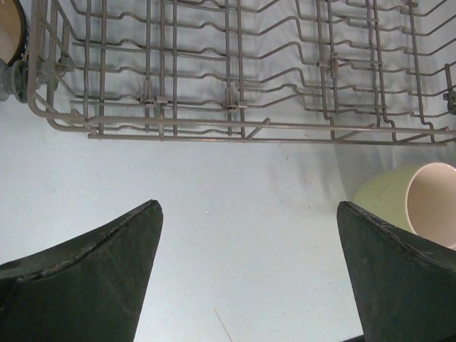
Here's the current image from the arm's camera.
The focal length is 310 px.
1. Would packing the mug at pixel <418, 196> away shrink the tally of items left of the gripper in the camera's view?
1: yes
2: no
2: no
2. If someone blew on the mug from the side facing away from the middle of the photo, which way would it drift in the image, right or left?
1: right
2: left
2: left
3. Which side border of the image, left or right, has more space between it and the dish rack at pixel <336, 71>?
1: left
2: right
1: left
